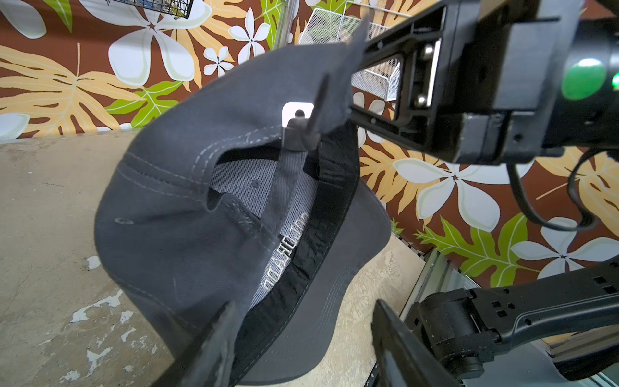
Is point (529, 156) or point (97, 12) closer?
point (529, 156)

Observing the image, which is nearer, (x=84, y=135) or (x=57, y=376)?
(x=57, y=376)

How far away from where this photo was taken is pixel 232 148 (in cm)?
9.2

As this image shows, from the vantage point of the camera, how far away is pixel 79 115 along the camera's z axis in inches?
19.32

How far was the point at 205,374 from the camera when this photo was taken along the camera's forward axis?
68mm

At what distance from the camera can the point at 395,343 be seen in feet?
0.242

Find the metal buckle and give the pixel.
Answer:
[296,132]

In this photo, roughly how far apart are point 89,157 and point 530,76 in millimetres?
651

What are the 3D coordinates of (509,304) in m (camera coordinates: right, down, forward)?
(0.250, 0.129, 0.278)

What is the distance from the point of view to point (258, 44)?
0.702 metres

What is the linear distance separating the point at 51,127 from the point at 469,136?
747 millimetres

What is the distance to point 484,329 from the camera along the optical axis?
272 mm

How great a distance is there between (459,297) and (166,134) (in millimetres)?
372

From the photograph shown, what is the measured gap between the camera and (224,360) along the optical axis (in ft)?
0.274

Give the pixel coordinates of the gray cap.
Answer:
(187, 218)

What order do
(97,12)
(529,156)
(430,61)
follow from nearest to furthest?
(529,156) → (430,61) → (97,12)

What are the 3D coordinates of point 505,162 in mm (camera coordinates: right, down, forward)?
(79, -12, 89)

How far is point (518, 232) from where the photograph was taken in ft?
1.567

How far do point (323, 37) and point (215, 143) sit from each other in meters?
0.688
